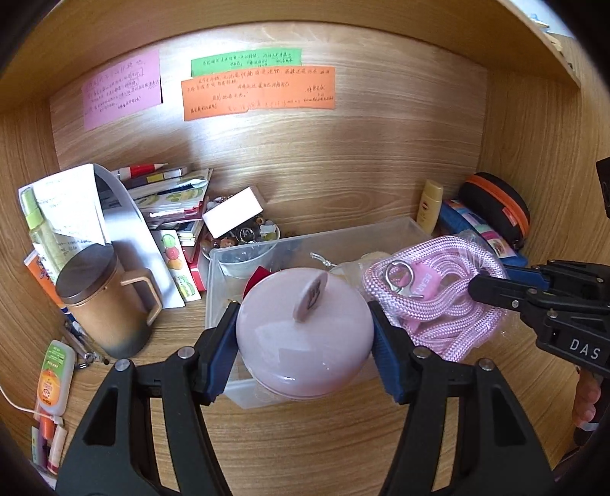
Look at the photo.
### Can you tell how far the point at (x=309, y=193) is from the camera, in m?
Around 0.355 m.

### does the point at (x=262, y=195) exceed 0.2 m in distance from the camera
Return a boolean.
True

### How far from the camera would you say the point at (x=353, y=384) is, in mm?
Close to 194 mm.

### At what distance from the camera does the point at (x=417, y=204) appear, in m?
0.405 m from the camera.

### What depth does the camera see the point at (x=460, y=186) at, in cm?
39.4 cm or so.

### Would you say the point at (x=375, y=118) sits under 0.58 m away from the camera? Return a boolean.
True

